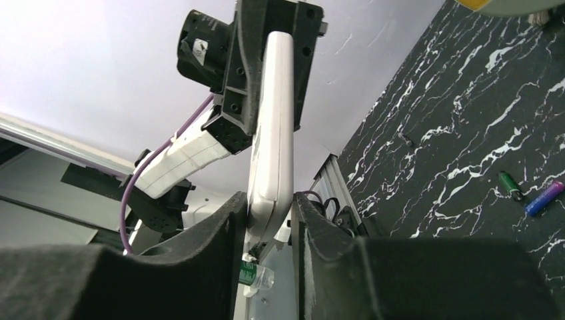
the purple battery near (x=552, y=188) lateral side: right
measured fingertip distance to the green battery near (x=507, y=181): 33.2 cm
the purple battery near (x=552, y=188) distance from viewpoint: 29.6 cm
